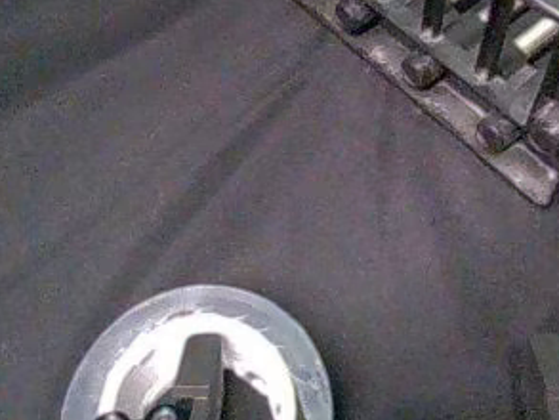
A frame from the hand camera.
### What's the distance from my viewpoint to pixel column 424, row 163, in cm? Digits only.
22.4

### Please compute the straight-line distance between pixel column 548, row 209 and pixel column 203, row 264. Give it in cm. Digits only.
9.9

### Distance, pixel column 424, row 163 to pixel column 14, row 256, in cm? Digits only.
12.0

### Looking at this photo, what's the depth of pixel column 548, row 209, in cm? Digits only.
21.2

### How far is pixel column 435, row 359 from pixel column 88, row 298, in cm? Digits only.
9.4

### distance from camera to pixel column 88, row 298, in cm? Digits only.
21.0

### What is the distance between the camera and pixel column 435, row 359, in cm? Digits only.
19.5

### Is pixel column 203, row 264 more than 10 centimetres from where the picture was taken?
yes

